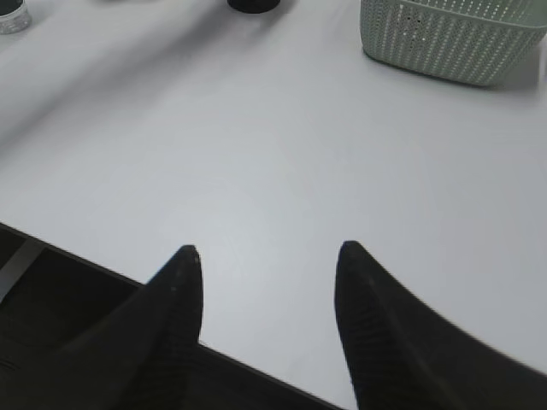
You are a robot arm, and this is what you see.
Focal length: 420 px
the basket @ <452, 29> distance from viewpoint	42 cm
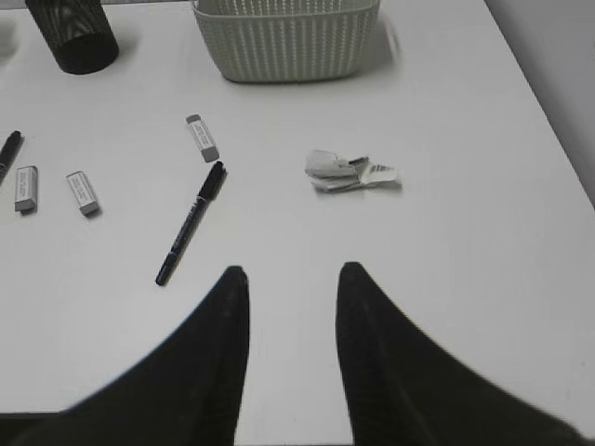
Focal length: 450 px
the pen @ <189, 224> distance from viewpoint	40 cm
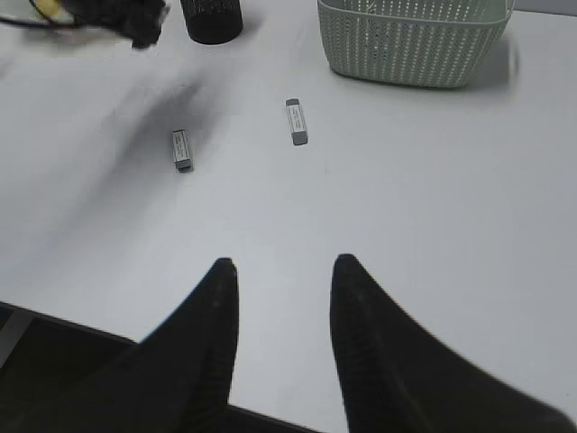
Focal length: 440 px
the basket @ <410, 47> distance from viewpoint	45 cm
